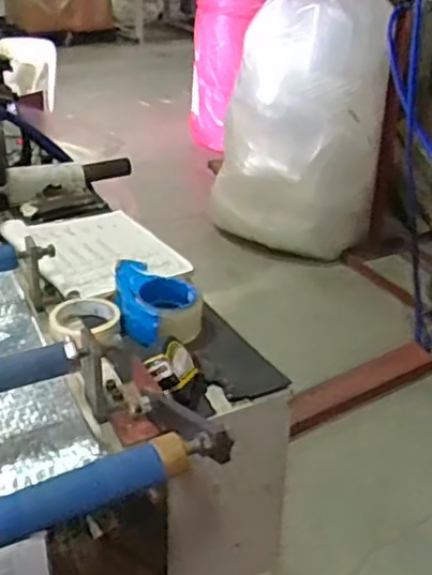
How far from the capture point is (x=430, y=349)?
215.2 centimetres

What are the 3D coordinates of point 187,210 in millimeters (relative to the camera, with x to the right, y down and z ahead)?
(-115, -306, 2659)

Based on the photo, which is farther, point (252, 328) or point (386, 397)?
point (252, 328)

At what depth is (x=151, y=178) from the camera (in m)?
2.59

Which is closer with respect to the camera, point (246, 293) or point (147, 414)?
point (147, 414)

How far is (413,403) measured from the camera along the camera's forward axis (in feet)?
6.66

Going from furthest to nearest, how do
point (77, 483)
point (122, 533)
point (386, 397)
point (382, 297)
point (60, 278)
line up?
point (382, 297) > point (386, 397) > point (60, 278) > point (122, 533) > point (77, 483)

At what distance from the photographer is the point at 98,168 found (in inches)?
54.63

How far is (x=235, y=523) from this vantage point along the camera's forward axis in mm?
895

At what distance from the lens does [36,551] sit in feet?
2.33

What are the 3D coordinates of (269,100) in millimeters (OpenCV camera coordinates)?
(197, -692, 2474)

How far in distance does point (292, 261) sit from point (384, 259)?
0.41 m

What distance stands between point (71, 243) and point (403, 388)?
1289mm

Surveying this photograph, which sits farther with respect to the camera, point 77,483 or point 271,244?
point 271,244

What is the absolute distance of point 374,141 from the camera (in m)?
2.58

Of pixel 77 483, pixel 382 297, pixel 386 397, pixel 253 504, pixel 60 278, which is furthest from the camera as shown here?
pixel 382 297

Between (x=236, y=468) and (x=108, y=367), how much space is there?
20.1 centimetres

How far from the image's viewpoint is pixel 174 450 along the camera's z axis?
1.935ft

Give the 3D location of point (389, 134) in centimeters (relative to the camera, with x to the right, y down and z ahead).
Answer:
(63.8, -56.6, 250.3)

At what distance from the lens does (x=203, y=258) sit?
2.65m

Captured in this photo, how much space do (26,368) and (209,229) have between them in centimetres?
201.1

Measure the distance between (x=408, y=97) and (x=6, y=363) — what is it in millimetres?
1725

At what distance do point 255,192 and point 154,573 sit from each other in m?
1.94
